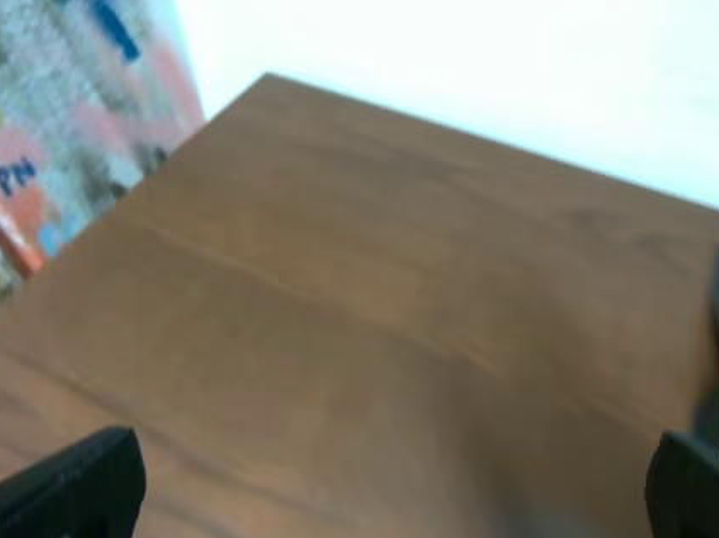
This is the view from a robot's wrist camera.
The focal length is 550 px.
Along the viewing direction, how far away is the spot at pixel (685, 99)? In cm, please. Roughly is fine. Just the number.
Answer: 62
how far away is the spot at pixel (92, 224) from the spot at pixel (92, 14)
In cm, please. Roughly is fine. Just the number.
Answer: 37
Distance of the spot at pixel (186, 123) relative to the spot at pixel (5, 279)? In cm, please. Roughly is fine. Just the number.
Answer: 42
What is the depth value of the spot at pixel (597, 263)? In cm, please. Roughly is fine. Just the number.
Answer: 62
Report the point-to-point distance between the spot at pixel (247, 296) and the spot at pixel (685, 99). In cm, please. Roughly is fine. Just the number.
Answer: 55
What distance is the spot at pixel (92, 14) from the camera at? In cm, please. Roughly is fine. Just the number.
Answer: 83
What's the depth to the spot at pixel (186, 123)? In cm, please. Roughly is fine. Just the number.
Answer: 108
From where the camera sits, does the spot at pixel (5, 279) lie nearer than the spot at pixel (92, 224)?
Answer: nope
